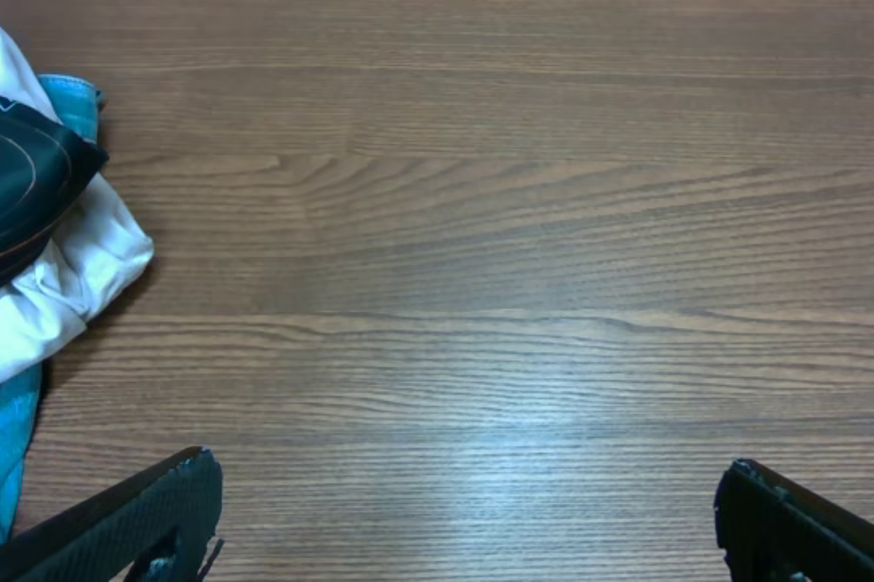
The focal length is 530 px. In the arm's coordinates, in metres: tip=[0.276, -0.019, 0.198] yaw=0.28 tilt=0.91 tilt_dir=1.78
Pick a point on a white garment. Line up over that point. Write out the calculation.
White garment: pixel (29, 316)
Where the gripper would land: (435, 522)
Offset right in the image ≈ -0.201 m
Offset up in the image ≈ 0.086 m
Image right, in the arm's axes = (cos(yaw), sin(yaw)) = (cos(0.28), sin(0.28)) = (0.961, 0.276)
Image up, in the arm's axes = (-sin(yaw), cos(yaw)) = (-0.276, 0.961)
Move = offset right × image right + offset up × image up = -0.201 × (0.961, 0.276) + 0.086 × (-0.276, 0.961) = (-0.217, 0.027) m
Target = tip + move = (0.276, -0.019) + (-0.217, 0.027) = (0.059, 0.008) m
Length of the move = √((-0.217)² + 0.027²) = 0.219 m
Already lined up (within 0.02 m)? 0.219 ≥ 0.02, so no
